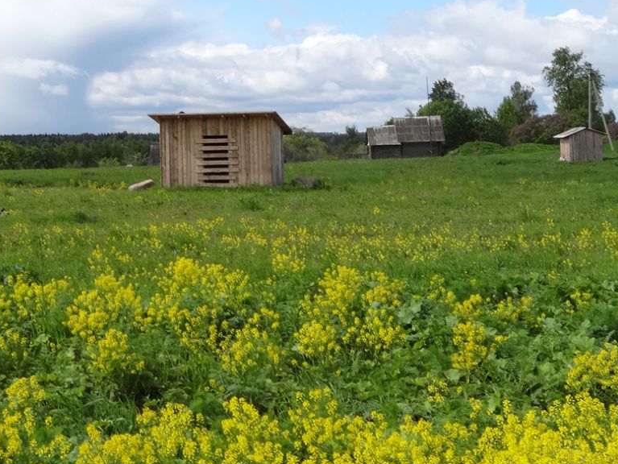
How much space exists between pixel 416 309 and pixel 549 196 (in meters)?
13.1

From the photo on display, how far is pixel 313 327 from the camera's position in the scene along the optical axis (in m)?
7.37

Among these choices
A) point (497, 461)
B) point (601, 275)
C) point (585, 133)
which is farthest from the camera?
point (585, 133)

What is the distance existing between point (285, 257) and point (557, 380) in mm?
5023

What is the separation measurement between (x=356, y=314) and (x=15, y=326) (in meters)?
3.56

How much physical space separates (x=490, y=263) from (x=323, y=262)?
221 centimetres

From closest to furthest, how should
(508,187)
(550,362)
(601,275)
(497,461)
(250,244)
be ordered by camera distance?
1. (497,461)
2. (550,362)
3. (601,275)
4. (250,244)
5. (508,187)

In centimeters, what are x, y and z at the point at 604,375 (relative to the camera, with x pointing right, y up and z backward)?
(239, -116, -635)

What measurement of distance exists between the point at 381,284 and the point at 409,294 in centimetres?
35

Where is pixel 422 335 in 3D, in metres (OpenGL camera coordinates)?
(1.10, -1.00, -7.59)

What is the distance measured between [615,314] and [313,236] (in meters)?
6.65

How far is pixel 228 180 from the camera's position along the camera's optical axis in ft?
87.9

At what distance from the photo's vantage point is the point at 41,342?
7810 mm

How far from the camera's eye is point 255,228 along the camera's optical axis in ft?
48.6

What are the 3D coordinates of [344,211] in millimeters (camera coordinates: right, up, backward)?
(806, 471, -17767)

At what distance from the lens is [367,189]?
23.9 m

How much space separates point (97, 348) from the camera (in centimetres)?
732

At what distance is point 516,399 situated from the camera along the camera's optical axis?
6312 mm

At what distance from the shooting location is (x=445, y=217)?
16384 mm

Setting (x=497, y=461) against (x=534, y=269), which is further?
(x=534, y=269)

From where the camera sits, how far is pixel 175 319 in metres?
7.96

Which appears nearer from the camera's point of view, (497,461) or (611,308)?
(497,461)

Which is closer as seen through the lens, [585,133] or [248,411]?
[248,411]
